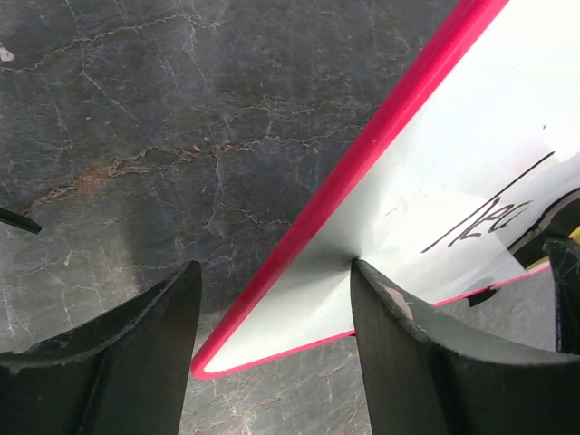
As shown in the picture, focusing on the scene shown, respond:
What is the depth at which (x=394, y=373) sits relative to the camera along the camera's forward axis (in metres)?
0.091

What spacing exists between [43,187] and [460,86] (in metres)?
0.158

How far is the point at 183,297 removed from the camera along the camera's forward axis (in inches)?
4.61

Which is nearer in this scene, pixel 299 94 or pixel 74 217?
pixel 74 217

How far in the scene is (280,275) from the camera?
12.6 cm

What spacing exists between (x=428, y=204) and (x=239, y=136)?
11.5 cm

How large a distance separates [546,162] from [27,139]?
0.199m

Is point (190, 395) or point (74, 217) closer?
point (74, 217)

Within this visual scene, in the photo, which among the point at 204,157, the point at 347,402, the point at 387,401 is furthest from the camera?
the point at 347,402

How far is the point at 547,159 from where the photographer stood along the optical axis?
14.4 centimetres

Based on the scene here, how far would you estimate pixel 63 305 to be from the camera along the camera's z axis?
0.565 feet

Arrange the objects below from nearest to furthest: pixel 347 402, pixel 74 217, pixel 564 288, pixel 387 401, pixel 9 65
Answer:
1. pixel 387 401
2. pixel 9 65
3. pixel 74 217
4. pixel 564 288
5. pixel 347 402

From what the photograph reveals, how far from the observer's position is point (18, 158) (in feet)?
0.496

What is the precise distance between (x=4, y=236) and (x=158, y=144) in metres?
0.074

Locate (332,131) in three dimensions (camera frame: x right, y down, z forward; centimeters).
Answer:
(2.6, -5.4, 24.9)

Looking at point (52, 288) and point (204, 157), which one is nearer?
point (52, 288)

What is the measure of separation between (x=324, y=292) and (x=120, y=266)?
0.099 meters

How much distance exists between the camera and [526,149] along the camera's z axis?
0.127 metres

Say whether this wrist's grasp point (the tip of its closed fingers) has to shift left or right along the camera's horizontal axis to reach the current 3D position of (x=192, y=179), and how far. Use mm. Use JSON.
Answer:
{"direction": "left", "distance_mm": 43}

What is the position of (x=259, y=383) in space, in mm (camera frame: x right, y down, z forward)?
(-20, 109, 255)

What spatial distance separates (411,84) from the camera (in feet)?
0.255

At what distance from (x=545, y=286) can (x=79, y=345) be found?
0.617 metres

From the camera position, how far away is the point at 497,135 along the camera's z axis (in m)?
0.109

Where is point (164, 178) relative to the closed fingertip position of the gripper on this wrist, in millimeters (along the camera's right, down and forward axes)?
(-55, -38, 40)

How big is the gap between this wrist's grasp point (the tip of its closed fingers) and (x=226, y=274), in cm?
8.0

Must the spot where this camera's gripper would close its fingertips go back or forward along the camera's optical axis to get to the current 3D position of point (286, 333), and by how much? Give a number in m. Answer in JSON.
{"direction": "forward", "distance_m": 0.036}

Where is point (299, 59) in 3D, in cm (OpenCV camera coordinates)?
(0.5, -9.0, 22.3)
